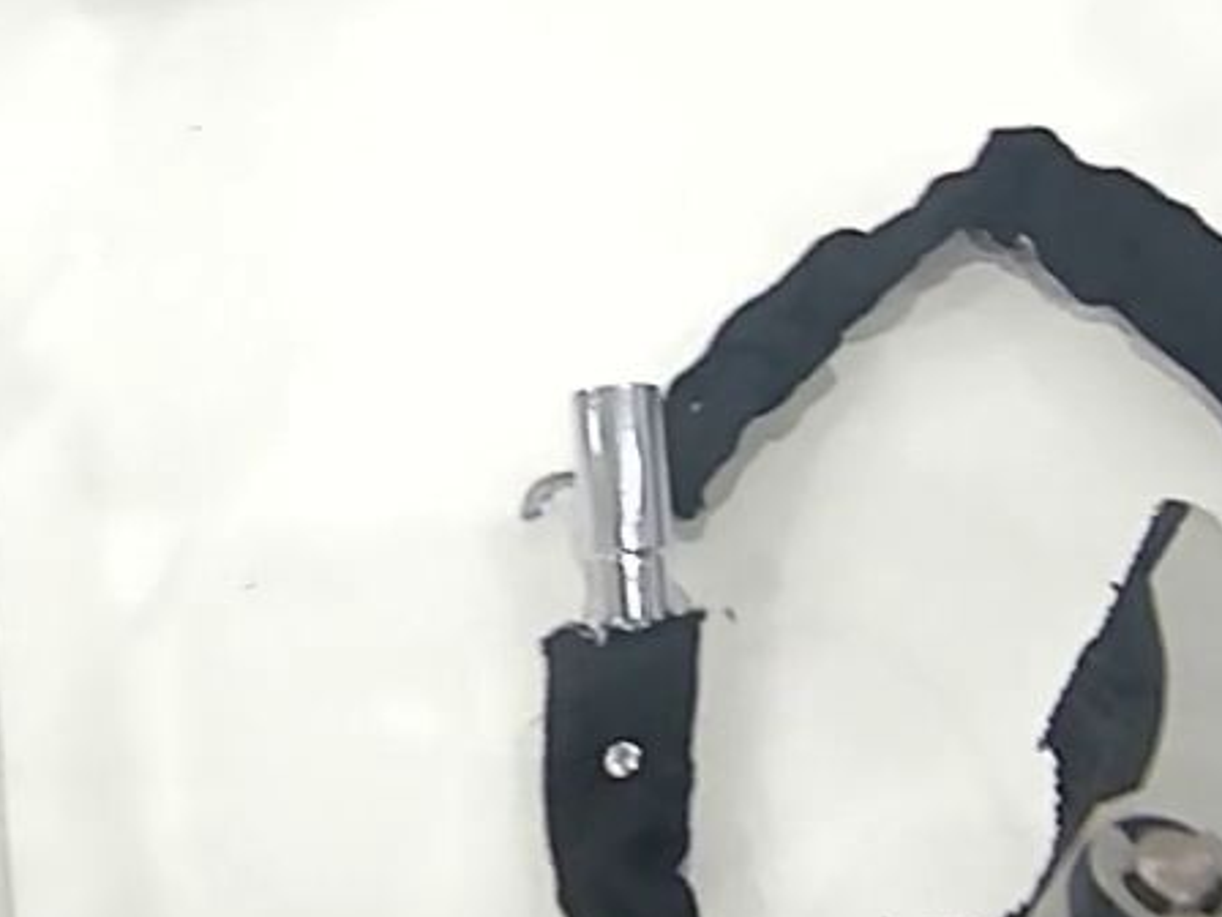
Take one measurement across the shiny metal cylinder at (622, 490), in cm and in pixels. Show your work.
Real span ≈ 4.7 cm
Opposite edges: (613, 386), (635, 625)
Apparent span = √((635 − 613)² + (625 − 386)²) = 240 px
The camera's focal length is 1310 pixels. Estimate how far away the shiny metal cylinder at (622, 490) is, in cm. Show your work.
Depth = focal length × real span / apparent span = 1310 × 4.7 / 240 = 25.7 cm
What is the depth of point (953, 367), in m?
0.308
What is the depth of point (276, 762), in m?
0.282
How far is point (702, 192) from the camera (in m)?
0.359
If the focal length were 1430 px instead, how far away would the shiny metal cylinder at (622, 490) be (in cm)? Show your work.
Depth = focal length × real span / apparent span = 1430 × 4.7 / 240 = 28.0 cm
